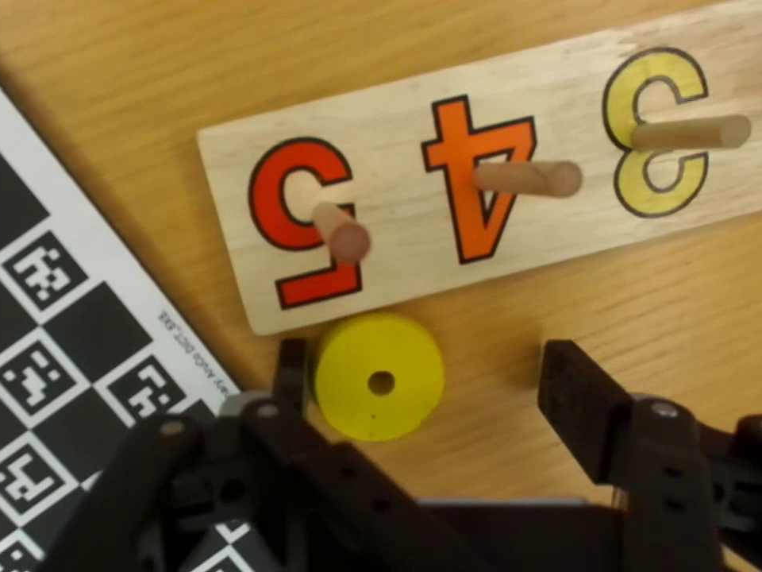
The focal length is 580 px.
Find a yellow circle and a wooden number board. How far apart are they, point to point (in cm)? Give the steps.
Yellow circle: pixel (371, 409), depth: about 15.8 cm
Wooden number board: pixel (398, 239), depth: about 14.7 cm
Difference in the image plane: about 4.6 cm
Depth difference = 15.8 - 14.7 = 1.1 cm
Total distance = sqrt(difference in the image plane^2 + depth difference^2) = sqrt(4.6^2 + 1.1^2) = 4.7 cm
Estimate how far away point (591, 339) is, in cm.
17.1
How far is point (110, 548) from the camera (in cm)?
8.4
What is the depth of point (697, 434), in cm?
11.5
